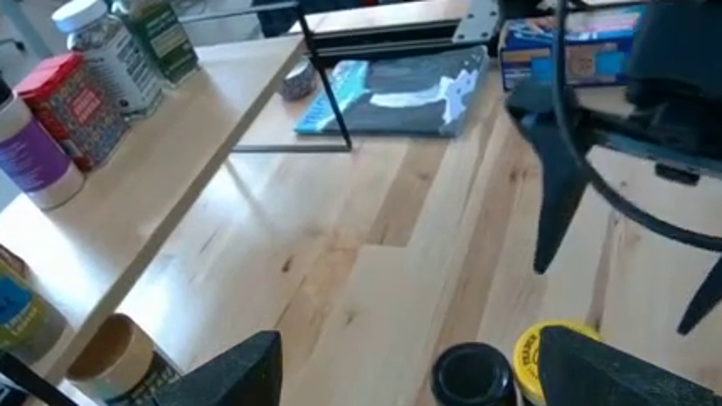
(1) After a left-right mirror of this image, would the black lid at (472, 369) sit in the right or left half?
Solution: left
(2) Does moving the black lid to the image centre require increasing its x-coordinate?
Solution: no
